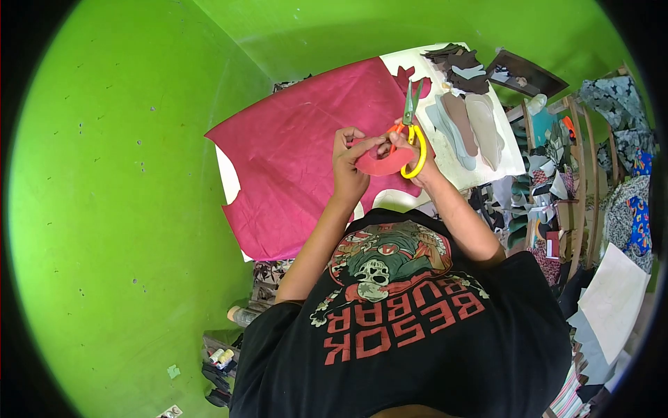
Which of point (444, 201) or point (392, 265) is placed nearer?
point (392, 265)

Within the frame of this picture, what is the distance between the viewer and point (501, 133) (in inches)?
23.66

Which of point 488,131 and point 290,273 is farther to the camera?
point 488,131

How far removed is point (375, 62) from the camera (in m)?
0.691

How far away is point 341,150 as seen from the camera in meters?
0.380

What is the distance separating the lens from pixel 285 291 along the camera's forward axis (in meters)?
0.387

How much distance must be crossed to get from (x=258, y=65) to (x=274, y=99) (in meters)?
0.749

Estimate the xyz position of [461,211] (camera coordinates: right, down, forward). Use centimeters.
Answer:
(23.5, 0.9, 36.5)

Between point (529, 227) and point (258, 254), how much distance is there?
4.034 feet

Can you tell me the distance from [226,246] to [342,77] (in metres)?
1.144

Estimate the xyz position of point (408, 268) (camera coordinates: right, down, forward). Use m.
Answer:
(0.099, 0.089, 0.288)

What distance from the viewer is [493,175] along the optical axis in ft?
2.073

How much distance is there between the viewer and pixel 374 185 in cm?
69.5

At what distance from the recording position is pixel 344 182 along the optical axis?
386mm

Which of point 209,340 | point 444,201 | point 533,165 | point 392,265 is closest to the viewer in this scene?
point 392,265

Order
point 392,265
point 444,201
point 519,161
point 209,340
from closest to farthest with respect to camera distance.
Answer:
point 392,265 < point 444,201 < point 519,161 < point 209,340

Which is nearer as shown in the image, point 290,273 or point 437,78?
point 290,273

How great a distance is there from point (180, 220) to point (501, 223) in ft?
6.556

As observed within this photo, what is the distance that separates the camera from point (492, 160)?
0.614m

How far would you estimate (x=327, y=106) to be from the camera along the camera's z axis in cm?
72.1

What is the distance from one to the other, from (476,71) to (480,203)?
0.990 meters

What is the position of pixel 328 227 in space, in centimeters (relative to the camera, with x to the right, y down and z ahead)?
(-2.1, 3.9, 40.5)

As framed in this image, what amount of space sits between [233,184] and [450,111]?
873mm
